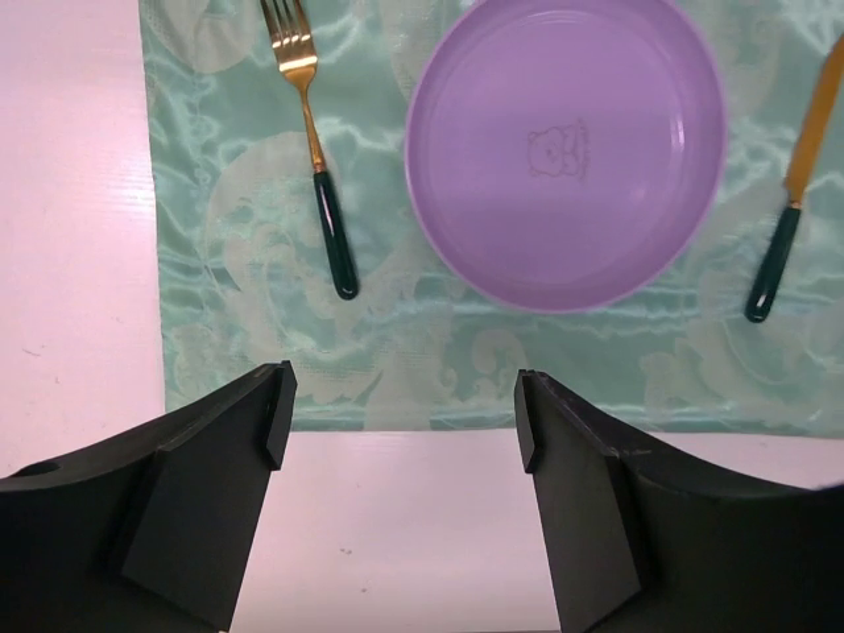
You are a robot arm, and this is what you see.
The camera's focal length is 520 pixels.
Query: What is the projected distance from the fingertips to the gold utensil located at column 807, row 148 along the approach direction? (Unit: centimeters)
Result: Roughly 22.3 centimeters
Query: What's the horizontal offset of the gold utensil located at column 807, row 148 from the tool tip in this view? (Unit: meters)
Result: 0.259 meters right
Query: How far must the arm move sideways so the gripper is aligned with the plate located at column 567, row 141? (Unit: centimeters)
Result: 9.7 centimeters right
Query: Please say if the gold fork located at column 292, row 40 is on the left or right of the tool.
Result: Left
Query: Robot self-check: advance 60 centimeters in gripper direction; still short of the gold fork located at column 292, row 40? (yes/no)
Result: No
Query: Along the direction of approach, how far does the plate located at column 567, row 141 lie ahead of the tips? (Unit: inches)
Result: Roughly 8.5 inches
